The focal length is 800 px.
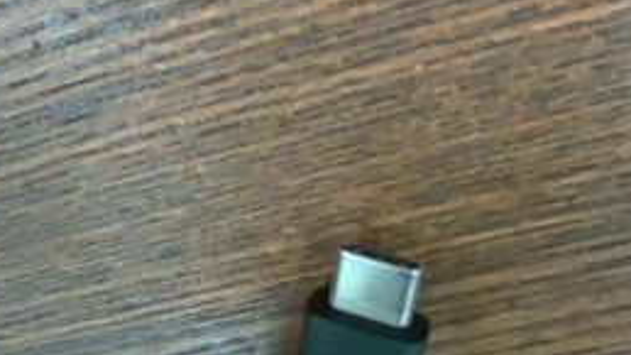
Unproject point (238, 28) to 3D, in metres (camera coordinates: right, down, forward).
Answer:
(-0.007, -0.013, 0.072)

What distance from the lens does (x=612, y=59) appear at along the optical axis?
0.227 ft

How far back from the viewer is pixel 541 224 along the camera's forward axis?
0.076 m

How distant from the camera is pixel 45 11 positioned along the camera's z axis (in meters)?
0.074

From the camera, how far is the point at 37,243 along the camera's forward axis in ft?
0.273

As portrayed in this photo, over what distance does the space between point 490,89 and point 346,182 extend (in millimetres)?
16

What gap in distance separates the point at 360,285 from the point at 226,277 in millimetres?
14

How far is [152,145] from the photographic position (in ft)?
0.255

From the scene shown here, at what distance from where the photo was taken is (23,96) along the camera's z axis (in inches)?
3.04

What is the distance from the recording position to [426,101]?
0.073 metres

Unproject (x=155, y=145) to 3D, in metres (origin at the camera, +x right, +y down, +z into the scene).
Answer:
(-0.015, -0.003, 0.078)

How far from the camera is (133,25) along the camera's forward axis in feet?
0.241

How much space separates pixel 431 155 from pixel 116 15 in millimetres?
31

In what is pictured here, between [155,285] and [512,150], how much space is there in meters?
0.039

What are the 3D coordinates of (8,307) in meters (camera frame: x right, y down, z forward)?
(-0.033, 0.014, 0.087)

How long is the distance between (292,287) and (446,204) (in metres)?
0.018

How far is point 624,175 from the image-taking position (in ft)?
0.239

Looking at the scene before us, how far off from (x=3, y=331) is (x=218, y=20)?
0.043 metres
